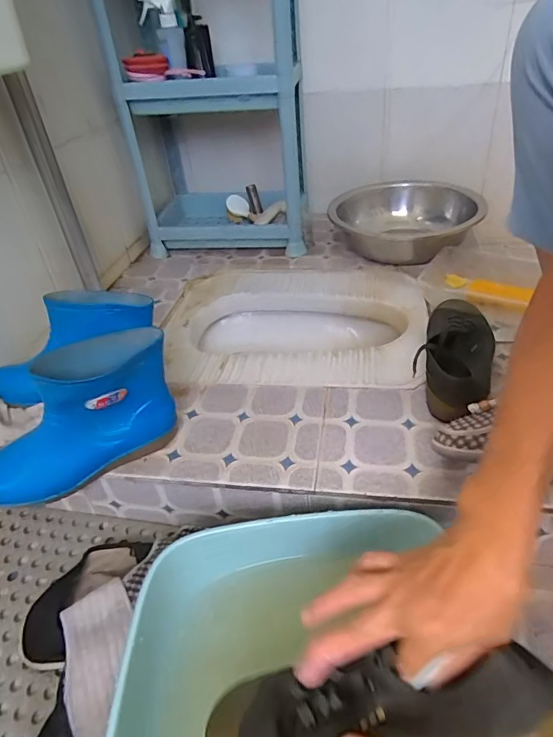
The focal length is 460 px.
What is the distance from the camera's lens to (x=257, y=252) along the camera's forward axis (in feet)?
3.471

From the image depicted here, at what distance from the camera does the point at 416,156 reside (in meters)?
1.163

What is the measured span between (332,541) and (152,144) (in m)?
1.025

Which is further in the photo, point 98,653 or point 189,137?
point 189,137

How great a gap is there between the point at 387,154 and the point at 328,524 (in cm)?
99.2

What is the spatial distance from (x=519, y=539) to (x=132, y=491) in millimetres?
475

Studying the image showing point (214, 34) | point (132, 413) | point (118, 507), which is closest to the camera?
point (132, 413)

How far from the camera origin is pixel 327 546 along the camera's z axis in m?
0.500

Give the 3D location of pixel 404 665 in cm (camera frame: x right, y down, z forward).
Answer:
(8.8, 20.1, 32.7)

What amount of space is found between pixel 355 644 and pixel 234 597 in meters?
0.191

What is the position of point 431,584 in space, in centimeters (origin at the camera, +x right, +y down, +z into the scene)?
(10.4, 14.3, 31.5)

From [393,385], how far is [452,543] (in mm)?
363

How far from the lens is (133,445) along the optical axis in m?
0.596

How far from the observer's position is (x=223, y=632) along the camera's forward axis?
0.481 meters

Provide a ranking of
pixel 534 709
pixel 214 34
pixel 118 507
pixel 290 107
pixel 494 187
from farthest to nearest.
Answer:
pixel 494 187
pixel 214 34
pixel 290 107
pixel 118 507
pixel 534 709

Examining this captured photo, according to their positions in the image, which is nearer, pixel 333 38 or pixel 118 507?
pixel 118 507

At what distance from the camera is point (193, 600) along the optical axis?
0.479 metres

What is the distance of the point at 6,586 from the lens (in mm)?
607

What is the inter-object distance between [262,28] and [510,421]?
3.466 ft

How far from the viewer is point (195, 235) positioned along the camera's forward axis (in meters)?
1.064

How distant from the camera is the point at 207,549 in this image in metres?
0.485

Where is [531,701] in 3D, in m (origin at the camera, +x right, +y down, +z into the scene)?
(0.149, 0.193, 0.279)

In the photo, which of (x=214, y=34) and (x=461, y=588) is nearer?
(x=461, y=588)
